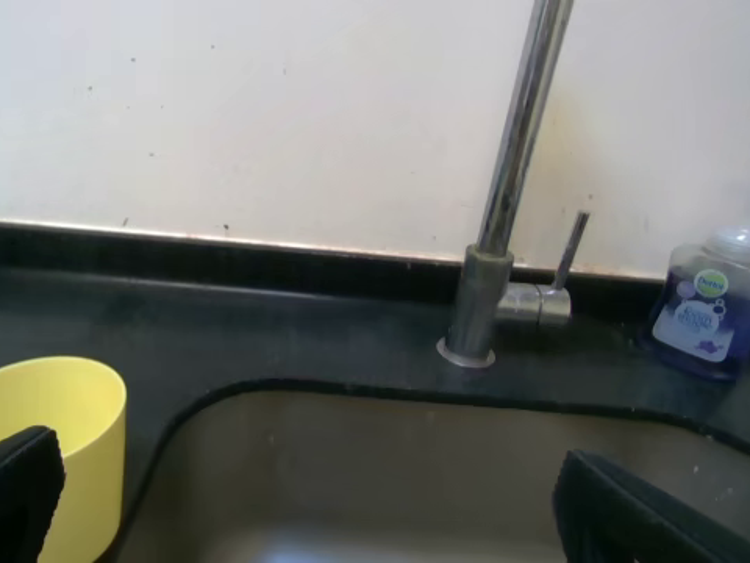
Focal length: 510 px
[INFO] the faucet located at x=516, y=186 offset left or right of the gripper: 5.8 inches right
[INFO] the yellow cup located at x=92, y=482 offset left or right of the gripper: 3.8 inches left
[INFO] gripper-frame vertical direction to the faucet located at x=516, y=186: down
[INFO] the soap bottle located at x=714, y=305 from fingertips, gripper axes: 12.6 inches right, 5.2 inches down, 11.2 inches forward
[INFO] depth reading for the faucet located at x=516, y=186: 14.8 inches
